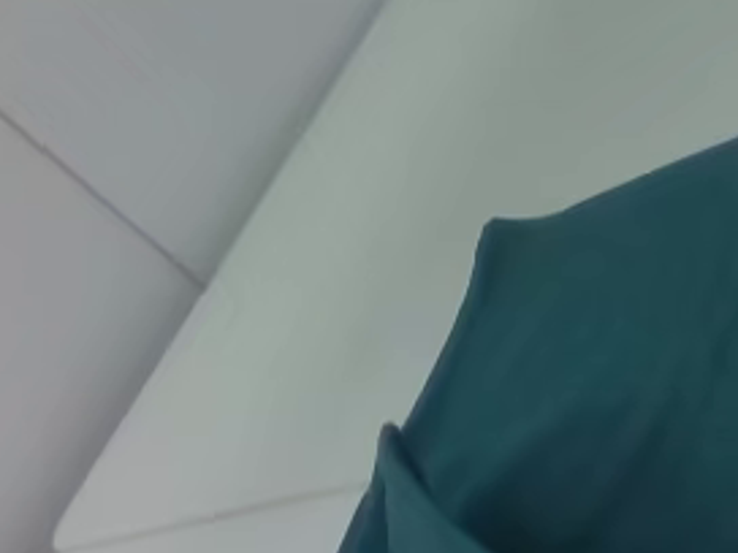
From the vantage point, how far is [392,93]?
3.546 ft

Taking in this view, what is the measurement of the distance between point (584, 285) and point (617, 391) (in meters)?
0.09

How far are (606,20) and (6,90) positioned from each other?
1.274 ft

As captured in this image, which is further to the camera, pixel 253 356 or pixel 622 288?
pixel 253 356

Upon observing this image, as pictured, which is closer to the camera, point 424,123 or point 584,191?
point 584,191

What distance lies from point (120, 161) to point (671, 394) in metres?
0.58

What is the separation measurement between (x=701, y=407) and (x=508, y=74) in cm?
40.6

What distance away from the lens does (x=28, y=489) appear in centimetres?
101.8

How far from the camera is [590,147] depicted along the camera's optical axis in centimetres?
78.4

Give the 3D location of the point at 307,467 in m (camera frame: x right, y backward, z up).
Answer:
(-0.028, -0.782, -0.090)

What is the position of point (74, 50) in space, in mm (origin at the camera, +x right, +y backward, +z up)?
(-185, -1081, 144)

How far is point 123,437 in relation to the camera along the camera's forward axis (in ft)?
3.31

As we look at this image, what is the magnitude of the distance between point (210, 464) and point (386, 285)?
0.13 meters

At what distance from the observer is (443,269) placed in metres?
0.82

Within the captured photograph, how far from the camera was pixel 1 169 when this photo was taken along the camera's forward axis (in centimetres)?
104.2

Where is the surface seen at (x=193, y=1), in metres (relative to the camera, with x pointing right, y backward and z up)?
(-0.117, -1.135, 0.186)

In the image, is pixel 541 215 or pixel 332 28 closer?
pixel 541 215

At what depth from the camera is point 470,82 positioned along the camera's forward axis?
0.97m

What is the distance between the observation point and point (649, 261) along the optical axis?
2.179 feet

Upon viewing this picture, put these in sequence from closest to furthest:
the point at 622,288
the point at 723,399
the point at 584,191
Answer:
the point at 723,399
the point at 622,288
the point at 584,191

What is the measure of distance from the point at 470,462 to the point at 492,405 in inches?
1.23

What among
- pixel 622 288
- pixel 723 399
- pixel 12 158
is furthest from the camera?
pixel 12 158

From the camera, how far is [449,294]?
31.20 inches
